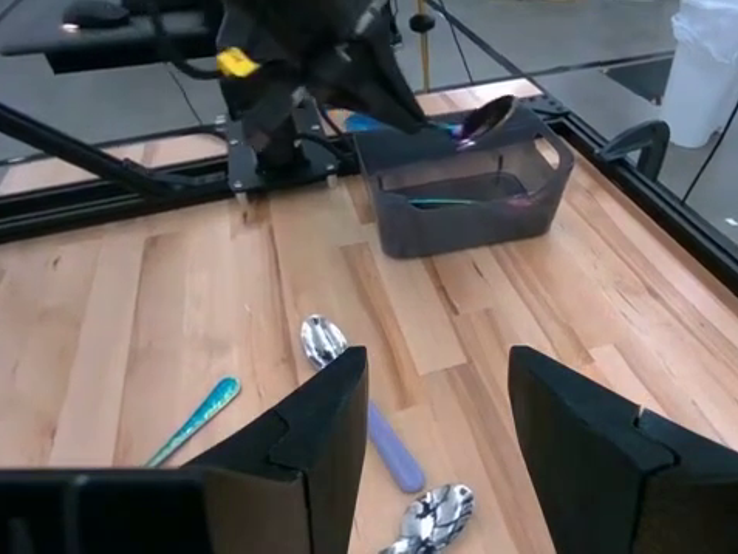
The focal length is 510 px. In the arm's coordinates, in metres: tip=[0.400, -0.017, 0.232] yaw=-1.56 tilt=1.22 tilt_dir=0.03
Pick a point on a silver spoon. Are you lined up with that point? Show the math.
Silver spoon: pixel (438, 514)
Where the gripper would land, going straight down: below the picture
Gap right in the picture ~ 0.001 m
Gap up in the picture ~ 0.065 m
Picture right, in the arm's axes = (cos(yaw), sin(yaw)) = (cos(-1.56), sin(-1.56)) = (0.011, -1.000)
Picture up, in the arm's axes = (-sin(yaw), cos(yaw)) = (1.000, 0.011)
Move = gap right * picture right + gap up * picture up = 0.001 * (0.011, -1.000) + 0.065 * (1.000, 0.011) = (0.065, 0.000) m
Target = tip + move = (0.400, -0.017) + (0.065, 0.000) = (0.465, -0.017) m
Length of the move = sqrt(0.065**2 + 0.000**2) = 0.065 m
Lined up (within 0.02 m)? 0.065 >= 0.02, so no
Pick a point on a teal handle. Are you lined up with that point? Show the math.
Teal handle: pixel (225, 392)
Where the gripper would land, going straight down: below the picture
Gap right in the picture ~ -0.160 m
Gap up in the picture ~ 0.168 m
Picture right, in the arm's axes = (cos(yaw), sin(yaw)) = (cos(-1.56), sin(-1.56)) = (0.011, -1.000)
Picture up, in the arm's axes = (-sin(yaw), cos(yaw)) = (1.000, 0.011)
Move = gap right * picture right + gap up * picture up = -0.160 * (0.011, -1.000) + 0.168 * (1.000, 0.011) = (0.166, 0.162) m
Target = tip + move = (0.400, -0.017) + (0.166, 0.162) = (0.566, 0.145) m
Length of the move = sqrt(0.166**2 + 0.162**2) = 0.232 m
Lined up (within 0.02 m)? 0.232 >= 0.02, so no
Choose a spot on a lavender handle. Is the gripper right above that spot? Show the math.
Lavender handle: pixel (404, 468)
Where the gripper would land, going straight down: below the picture
Gap right in the picture ~ -0.020 m
Gap up in the picture ~ 0.101 m
Picture right, in the arm's axes = (cos(yaw), sin(yaw)) = (cos(-1.56), sin(-1.56)) = (0.011, -1.000)
Picture up, in the arm's axes = (-sin(yaw), cos(yaw)) = (1.000, 0.011)
Move = gap right * picture right + gap up * picture up = -0.020 * (0.011, -1.000) + 0.101 * (1.000, 0.011) = (0.101, 0.021) m
Target = tip + move = (0.400, -0.017) + (0.101, 0.021) = (0.501, 0.004) m
Length of the move = sqrt(0.101**2 + 0.021**2) = 0.103 m
Lined up (within 0.02 m)? 0.103 >= 0.02, so no
